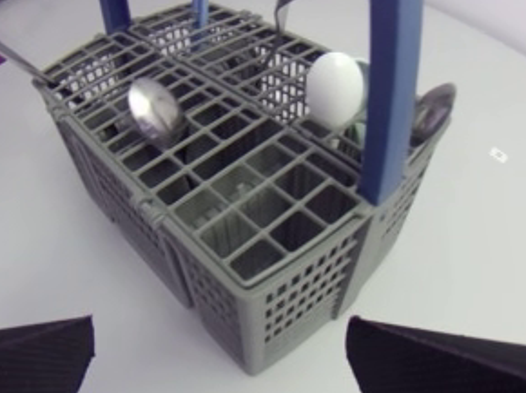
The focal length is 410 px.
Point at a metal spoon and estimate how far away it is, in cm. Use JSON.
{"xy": [158, 115], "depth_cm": 18.5}
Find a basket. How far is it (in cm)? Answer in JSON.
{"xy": [260, 212], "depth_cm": 16.8}
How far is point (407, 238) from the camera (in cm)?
28.6
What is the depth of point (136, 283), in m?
0.284
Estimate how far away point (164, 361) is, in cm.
24.7
